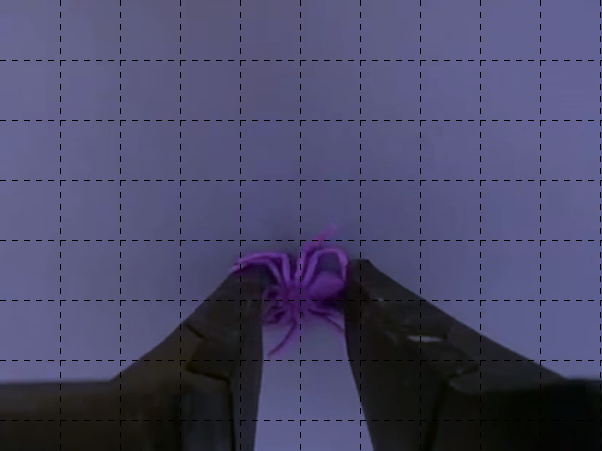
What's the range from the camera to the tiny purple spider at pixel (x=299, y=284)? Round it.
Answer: 9 cm
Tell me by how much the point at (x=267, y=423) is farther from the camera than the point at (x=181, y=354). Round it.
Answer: 4 cm
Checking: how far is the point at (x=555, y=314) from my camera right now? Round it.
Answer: 10 cm
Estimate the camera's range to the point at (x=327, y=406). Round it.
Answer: 10 cm
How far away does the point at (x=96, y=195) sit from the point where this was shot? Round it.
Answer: 9 cm
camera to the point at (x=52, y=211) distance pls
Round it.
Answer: 9 cm
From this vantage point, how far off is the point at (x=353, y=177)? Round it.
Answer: 9 cm
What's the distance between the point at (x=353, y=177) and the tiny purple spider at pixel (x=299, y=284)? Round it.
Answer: 2 cm
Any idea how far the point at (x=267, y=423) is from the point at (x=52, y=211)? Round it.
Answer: 6 cm
